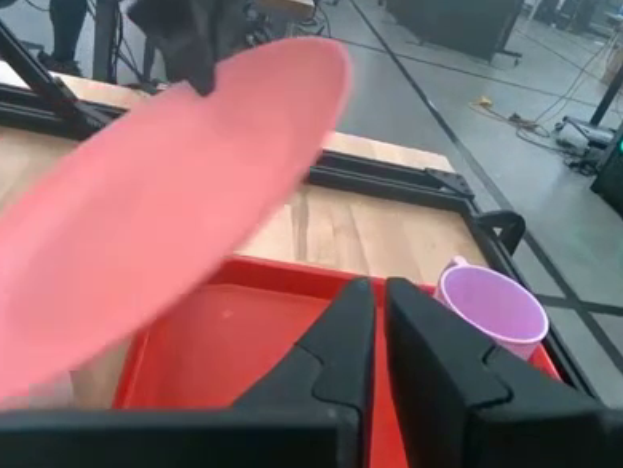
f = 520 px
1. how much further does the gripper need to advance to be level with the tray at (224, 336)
26.2cm
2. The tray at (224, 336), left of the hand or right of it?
left
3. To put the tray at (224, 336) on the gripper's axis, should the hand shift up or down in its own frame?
down
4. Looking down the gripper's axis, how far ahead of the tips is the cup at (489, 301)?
27.7cm
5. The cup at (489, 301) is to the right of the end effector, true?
yes
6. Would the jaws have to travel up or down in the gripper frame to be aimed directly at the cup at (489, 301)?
down
